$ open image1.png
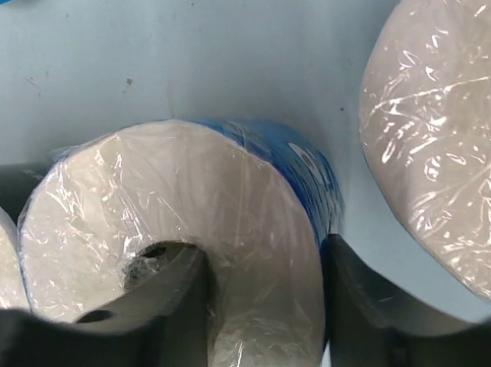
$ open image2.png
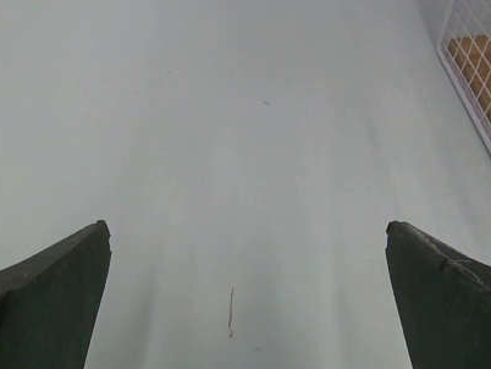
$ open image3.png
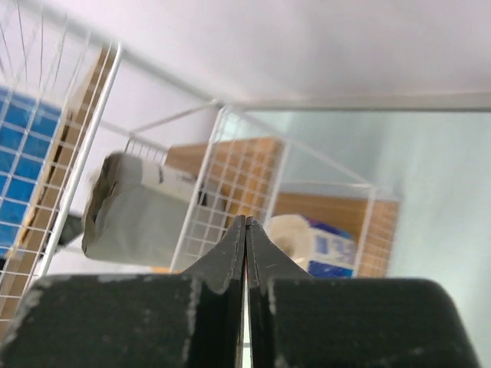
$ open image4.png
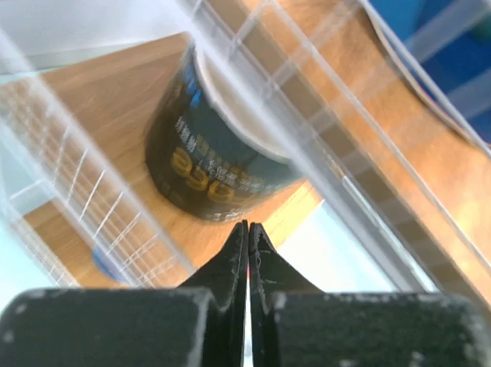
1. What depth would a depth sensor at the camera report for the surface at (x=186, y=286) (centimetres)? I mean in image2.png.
24.0 centimeters
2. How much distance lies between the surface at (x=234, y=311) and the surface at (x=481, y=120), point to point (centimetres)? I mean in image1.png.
8.8 centimeters
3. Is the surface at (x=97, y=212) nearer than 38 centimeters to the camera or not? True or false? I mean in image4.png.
True
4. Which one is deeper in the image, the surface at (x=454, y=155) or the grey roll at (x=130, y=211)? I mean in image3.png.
The surface at (x=454, y=155)
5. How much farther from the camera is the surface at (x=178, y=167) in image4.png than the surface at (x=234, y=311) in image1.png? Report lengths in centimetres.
7.8 centimeters
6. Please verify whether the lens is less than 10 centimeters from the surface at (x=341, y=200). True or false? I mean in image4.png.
True
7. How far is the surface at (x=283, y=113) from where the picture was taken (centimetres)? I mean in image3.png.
71.8 centimeters
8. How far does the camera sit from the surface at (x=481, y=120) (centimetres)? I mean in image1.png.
9.8 centimeters
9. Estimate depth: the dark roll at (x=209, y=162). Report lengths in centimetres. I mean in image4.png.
18.1 centimeters
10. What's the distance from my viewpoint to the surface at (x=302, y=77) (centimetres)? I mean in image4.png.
7.9 centimeters
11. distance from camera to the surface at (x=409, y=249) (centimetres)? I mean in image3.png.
39.7 centimeters
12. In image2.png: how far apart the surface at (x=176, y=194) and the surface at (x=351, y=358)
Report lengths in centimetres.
12.8 centimeters
